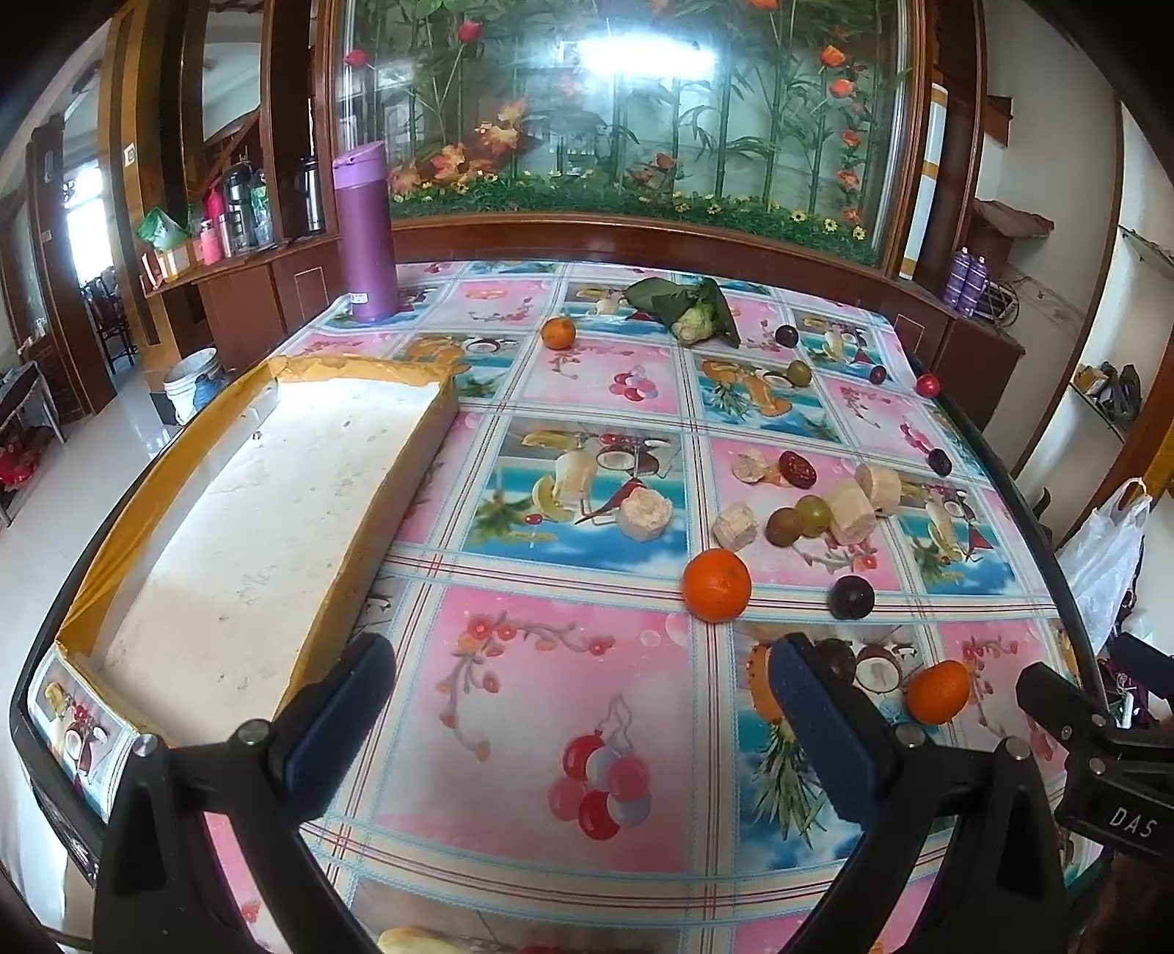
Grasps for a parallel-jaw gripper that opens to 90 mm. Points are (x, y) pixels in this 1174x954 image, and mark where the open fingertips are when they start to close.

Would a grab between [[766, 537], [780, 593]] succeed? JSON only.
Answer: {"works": false, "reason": "misses"}

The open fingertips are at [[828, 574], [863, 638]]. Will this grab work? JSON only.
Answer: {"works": true}

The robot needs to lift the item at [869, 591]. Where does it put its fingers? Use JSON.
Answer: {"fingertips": [[817, 577], [877, 632]]}

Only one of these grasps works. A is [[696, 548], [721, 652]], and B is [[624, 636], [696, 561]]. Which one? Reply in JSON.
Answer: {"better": "A", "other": "slips"}

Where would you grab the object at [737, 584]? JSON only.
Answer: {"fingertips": [[660, 573], [761, 621]]}

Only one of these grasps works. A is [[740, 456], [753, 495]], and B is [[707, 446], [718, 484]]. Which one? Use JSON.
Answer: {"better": "A", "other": "misses"}

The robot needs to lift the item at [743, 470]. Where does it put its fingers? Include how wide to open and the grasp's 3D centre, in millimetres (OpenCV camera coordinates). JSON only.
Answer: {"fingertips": [[711, 468], [782, 483]], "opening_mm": 51, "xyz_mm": [111, -20, 283]}

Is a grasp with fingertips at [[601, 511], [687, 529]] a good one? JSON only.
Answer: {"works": true}

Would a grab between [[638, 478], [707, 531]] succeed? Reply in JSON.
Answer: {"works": false, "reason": "slips"}

